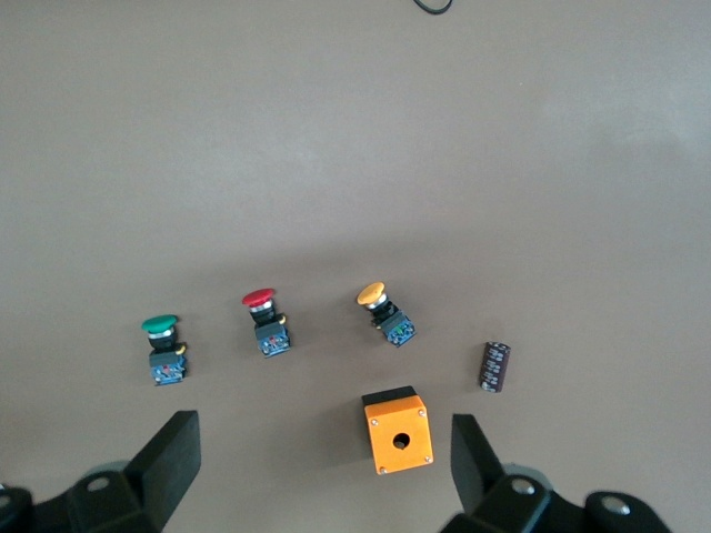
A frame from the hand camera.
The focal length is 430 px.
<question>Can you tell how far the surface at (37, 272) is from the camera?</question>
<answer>About 500 millimeters</answer>
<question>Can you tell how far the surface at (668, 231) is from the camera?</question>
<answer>About 595 millimeters</answer>
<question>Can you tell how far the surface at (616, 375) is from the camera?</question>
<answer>About 622 millimeters</answer>
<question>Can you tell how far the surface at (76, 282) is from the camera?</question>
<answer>About 508 millimeters</answer>
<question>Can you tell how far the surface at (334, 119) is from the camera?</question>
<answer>About 515 millimeters</answer>
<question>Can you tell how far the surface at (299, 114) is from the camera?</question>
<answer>About 509 millimeters</answer>
